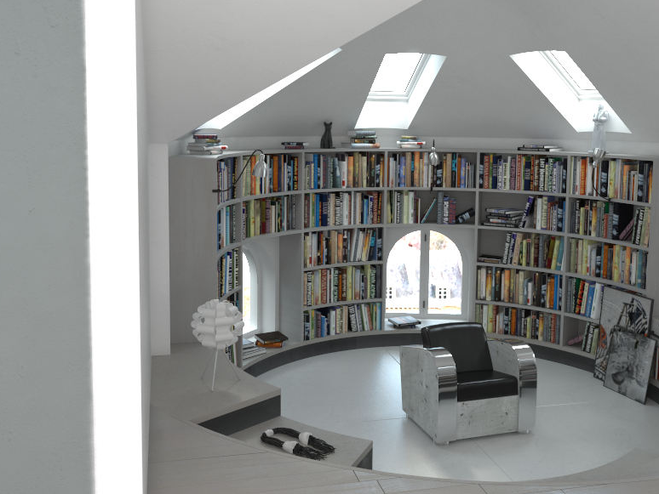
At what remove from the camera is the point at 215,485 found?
3.52 metres

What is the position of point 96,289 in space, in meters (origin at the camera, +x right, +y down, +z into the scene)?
(-0.80, 0.14, 2.61)

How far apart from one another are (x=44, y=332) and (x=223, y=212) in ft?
12.0

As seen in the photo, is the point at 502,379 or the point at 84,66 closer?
the point at 84,66

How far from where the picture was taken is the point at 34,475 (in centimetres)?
267

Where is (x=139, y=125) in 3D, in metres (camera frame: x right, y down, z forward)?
(-0.71, -0.46, 2.81)

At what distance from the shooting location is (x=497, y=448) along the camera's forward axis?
18.1ft

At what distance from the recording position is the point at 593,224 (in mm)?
7015

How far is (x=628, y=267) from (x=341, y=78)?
3075mm

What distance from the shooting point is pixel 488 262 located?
25.2ft

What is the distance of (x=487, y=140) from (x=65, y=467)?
19.8 ft

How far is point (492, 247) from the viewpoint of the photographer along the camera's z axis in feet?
26.1

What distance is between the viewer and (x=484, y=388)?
5605mm

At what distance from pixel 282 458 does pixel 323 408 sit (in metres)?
2.49

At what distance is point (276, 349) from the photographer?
7.20 meters

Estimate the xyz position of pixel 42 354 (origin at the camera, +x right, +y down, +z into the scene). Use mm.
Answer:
(-971, 364, 2608)

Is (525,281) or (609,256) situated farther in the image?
(525,281)

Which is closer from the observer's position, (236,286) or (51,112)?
(51,112)

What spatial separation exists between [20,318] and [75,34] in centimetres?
97

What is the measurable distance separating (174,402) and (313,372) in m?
2.72

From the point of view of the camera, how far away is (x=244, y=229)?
664cm

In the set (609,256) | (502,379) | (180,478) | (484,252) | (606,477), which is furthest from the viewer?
(484,252)

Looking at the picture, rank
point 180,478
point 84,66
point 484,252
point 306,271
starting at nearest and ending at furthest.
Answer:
point 84,66 < point 180,478 < point 306,271 < point 484,252
